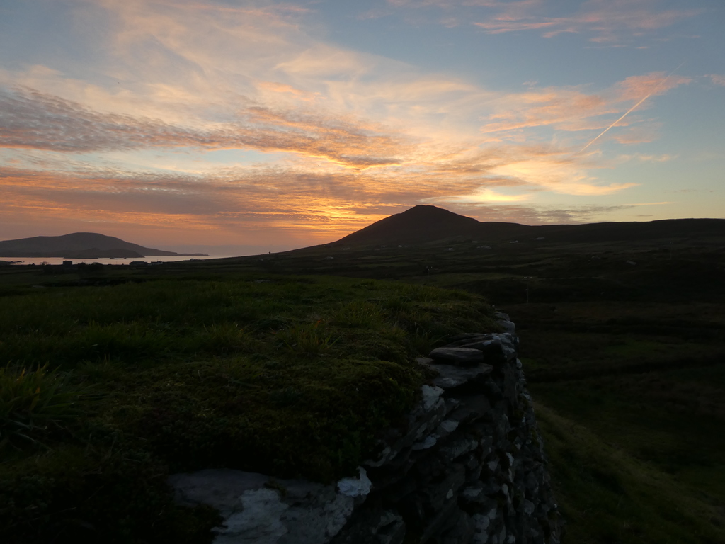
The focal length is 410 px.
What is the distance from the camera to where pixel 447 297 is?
13336mm

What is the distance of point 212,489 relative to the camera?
13.2ft

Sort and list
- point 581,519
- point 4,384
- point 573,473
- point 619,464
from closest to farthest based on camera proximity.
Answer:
point 4,384 → point 581,519 → point 573,473 → point 619,464

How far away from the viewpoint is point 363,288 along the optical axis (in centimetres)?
1529

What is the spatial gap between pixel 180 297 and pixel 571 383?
37.9m

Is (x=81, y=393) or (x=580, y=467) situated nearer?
(x=81, y=393)

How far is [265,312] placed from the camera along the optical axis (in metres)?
10.3

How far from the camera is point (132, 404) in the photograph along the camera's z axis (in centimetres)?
482

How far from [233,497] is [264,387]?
68.3 inches

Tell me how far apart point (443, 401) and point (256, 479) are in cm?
323

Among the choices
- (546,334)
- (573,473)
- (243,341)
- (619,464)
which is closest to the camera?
(243,341)

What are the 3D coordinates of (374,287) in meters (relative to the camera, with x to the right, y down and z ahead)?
(0.48, 0.61, 15.61)

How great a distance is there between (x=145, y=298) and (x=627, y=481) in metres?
21.3

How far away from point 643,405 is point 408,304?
33112 millimetres

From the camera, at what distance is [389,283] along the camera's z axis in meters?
16.8

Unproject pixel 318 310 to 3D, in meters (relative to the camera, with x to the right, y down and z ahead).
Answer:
(-1.18, 1.03, 10.85)

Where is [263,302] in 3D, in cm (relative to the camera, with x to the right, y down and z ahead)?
(-275, 86, 1130)

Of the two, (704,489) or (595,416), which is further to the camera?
(595,416)

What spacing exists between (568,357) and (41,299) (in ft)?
157

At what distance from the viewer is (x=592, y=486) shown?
16.7 meters

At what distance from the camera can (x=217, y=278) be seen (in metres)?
20.4

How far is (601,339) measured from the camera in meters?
52.1

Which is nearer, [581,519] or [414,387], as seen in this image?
[414,387]
